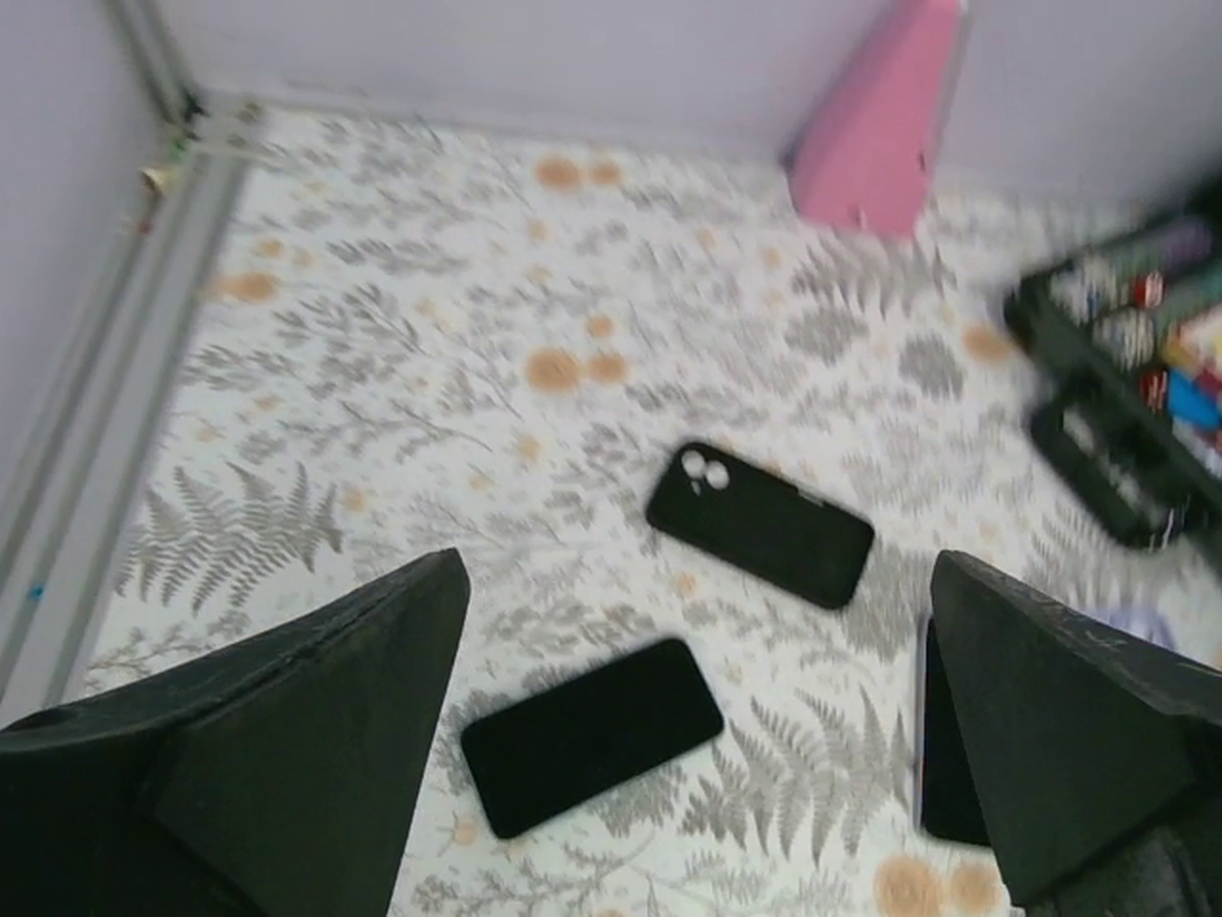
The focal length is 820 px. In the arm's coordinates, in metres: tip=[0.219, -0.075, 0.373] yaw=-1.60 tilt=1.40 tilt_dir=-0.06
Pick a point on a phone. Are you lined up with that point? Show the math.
Phone: at (552, 749)
Going straight down, the gripper lands at: (575, 821)
Offset right in the picture ≈ -0.016 m
Offset up in the picture ≈ 0.037 m
Picture right, in the arm's axes = (cos(yaw), sin(yaw)) = (cos(-1.60), sin(-1.60)) = (-0.029, -1.000)
Picture up, in the arm's axes = (-sin(yaw), cos(yaw)) = (1.000, -0.029)
Move = offset right * picture right + offset up * picture up = -0.016 * (-0.029, -1.000) + 0.037 * (1.000, -0.029) = (0.037, 0.015) m
New position = tip + move = (0.219, -0.075) + (0.037, 0.015) = (0.256, -0.060) m
Distance to move = sqrt(0.037^2 + 0.015^2) = 0.040 m
Lined up (within 0.02 m)? 0.040 >= 0.02, so no
